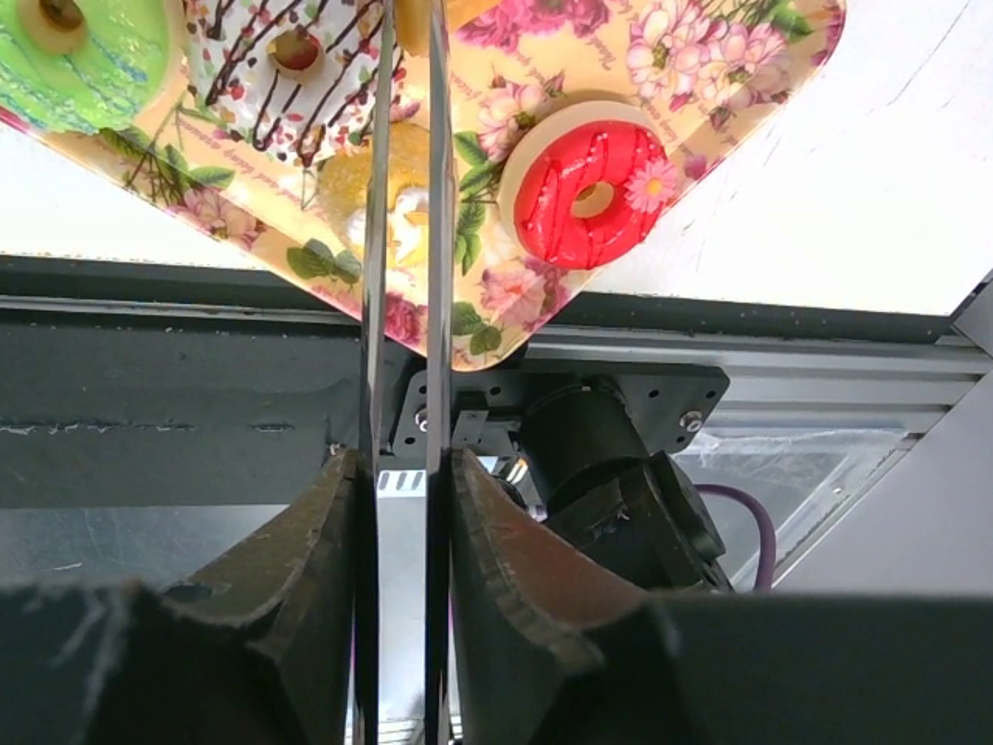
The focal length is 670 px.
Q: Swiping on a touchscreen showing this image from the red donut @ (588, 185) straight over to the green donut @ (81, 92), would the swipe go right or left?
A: Left.
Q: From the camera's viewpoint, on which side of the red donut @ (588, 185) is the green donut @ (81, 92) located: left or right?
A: Left.
